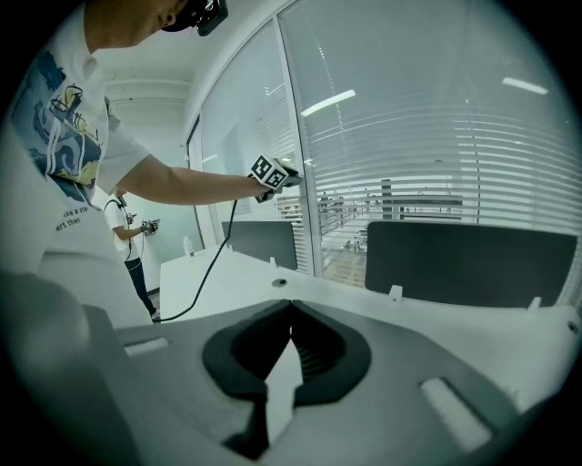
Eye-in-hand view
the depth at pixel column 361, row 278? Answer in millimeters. about 457 mm
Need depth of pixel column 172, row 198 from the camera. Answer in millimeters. about 261 mm
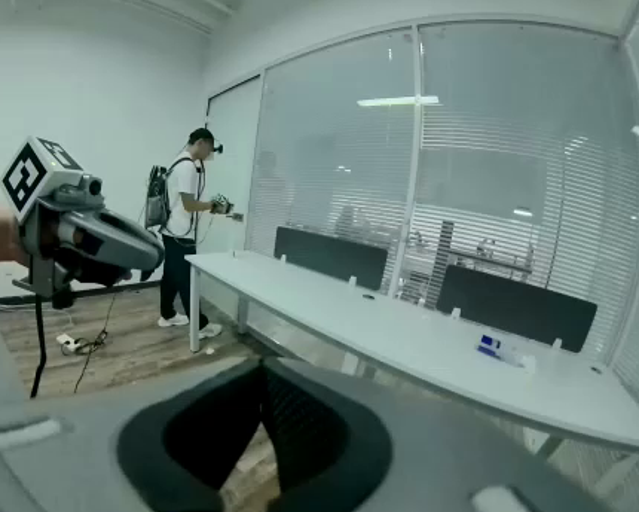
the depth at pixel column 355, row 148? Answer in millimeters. about 1318 mm
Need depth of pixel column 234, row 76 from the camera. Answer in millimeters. about 1860 mm
